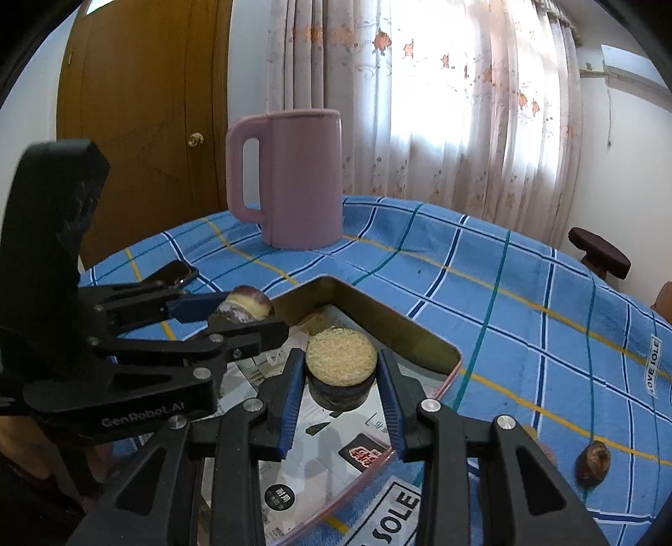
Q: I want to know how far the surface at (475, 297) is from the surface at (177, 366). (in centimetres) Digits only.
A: 31.3
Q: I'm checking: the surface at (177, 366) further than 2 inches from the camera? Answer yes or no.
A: Yes.
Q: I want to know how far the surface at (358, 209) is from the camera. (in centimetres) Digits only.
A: 45.7
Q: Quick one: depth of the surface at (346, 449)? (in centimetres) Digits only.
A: 14.8
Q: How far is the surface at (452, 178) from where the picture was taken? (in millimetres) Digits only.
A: 1127
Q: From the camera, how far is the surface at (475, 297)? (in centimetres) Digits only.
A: 29.1
